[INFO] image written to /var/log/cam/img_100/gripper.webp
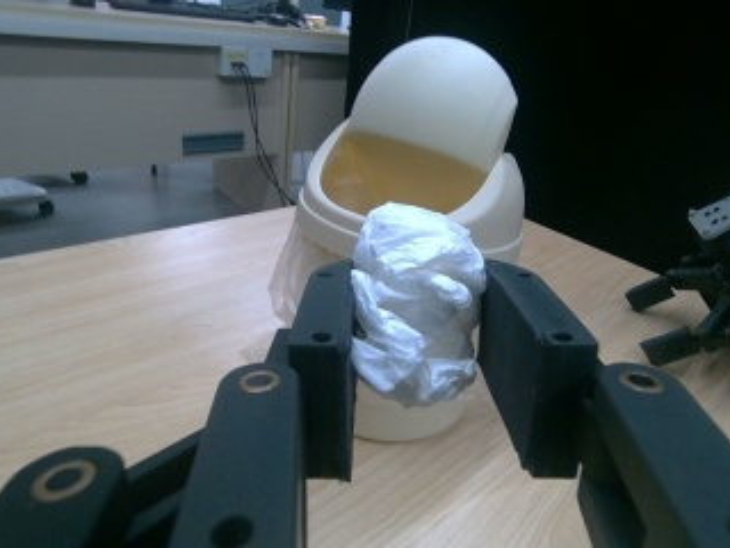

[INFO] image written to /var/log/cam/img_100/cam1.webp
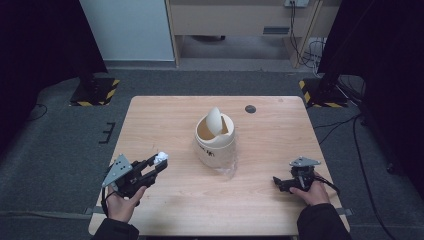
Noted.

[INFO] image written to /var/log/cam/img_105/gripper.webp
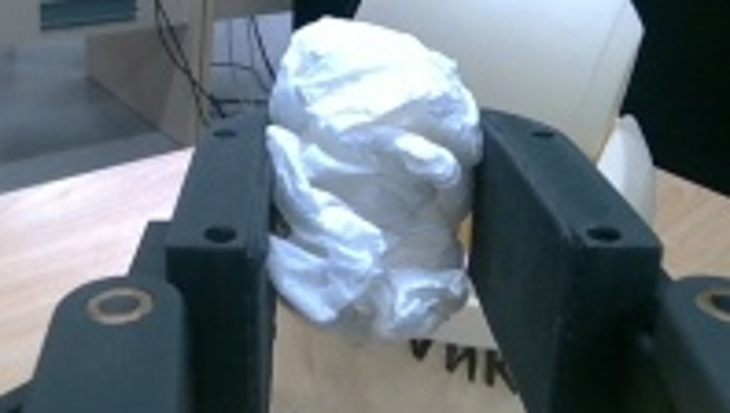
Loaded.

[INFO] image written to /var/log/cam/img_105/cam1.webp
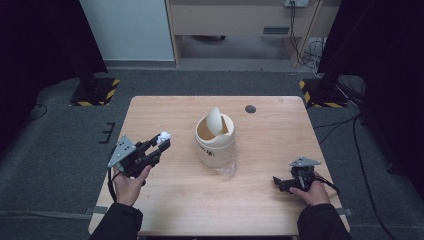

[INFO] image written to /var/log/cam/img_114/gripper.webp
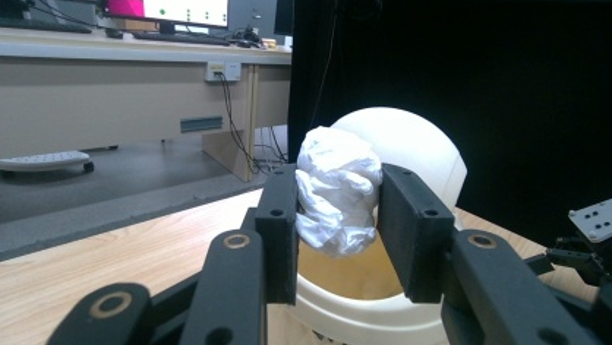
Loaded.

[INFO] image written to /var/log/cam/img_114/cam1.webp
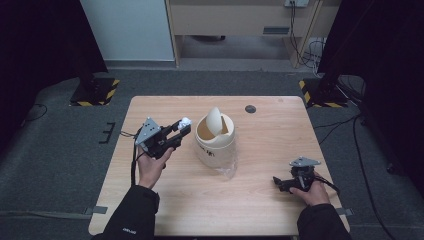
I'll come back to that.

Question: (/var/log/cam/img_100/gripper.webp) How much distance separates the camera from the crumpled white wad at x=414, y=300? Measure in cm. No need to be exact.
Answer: 9

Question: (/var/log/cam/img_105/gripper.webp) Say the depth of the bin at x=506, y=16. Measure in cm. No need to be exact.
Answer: 24

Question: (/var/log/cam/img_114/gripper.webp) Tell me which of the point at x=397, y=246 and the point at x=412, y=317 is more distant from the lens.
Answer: point at x=412, y=317

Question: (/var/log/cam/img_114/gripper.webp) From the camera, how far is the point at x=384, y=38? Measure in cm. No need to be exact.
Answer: 117

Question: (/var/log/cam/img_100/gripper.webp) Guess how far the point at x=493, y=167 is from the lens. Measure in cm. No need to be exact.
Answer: 26

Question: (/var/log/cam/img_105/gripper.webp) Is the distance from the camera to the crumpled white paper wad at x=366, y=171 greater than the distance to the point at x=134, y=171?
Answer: Nope.

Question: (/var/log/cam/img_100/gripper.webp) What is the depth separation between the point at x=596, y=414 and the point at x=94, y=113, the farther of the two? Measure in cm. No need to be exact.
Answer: 128

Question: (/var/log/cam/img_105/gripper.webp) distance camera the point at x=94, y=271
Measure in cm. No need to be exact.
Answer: 44

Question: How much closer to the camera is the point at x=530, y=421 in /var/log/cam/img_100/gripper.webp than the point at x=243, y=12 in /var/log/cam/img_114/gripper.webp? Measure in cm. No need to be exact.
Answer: 234

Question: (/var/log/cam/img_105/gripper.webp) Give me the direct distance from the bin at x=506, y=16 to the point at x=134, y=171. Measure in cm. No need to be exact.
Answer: 37

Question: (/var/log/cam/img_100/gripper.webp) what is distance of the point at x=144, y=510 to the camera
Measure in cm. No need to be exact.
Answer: 6

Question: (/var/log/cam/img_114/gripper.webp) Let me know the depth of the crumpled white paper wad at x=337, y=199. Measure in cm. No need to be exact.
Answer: 10

